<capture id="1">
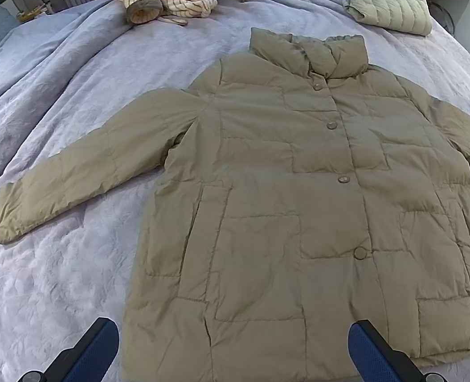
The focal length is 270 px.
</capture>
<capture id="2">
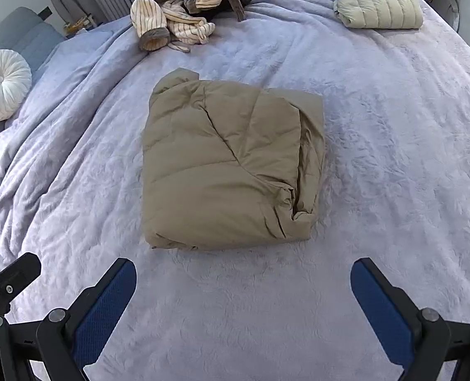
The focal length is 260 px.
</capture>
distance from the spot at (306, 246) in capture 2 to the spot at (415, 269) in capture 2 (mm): 184
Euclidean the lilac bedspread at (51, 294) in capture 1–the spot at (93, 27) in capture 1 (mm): 719
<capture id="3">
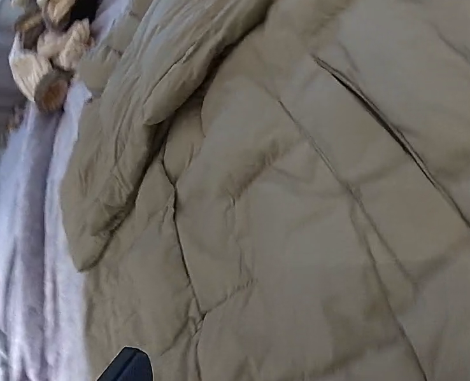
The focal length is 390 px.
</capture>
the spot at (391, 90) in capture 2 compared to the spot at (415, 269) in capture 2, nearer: spot at (415, 269) in capture 2
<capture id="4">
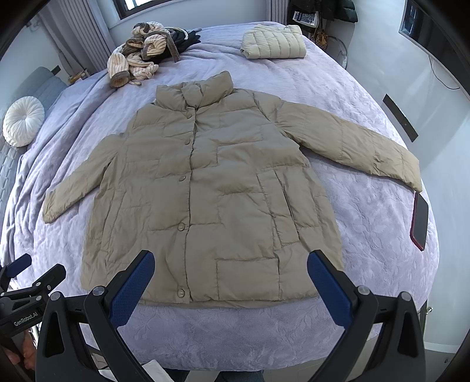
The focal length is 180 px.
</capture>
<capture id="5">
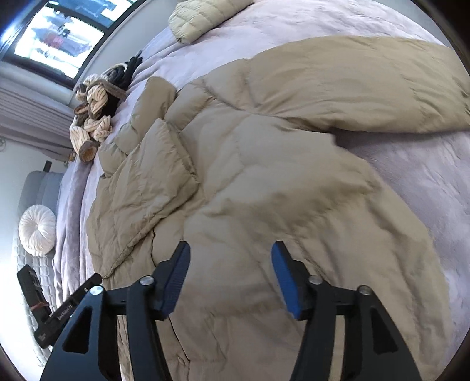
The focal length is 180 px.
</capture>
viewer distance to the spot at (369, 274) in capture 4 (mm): 269
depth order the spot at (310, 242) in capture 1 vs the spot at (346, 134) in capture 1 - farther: spot at (346, 134) in capture 1
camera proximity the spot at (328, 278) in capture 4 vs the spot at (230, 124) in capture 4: spot at (328, 278) in capture 4
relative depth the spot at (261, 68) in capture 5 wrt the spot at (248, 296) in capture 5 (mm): 33
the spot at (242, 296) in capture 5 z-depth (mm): 142
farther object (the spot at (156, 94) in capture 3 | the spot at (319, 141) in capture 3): spot at (156, 94) in capture 3
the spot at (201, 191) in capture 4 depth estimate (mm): 359
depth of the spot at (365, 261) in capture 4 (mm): 281
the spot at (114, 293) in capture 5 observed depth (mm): 66
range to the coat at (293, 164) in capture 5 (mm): 133
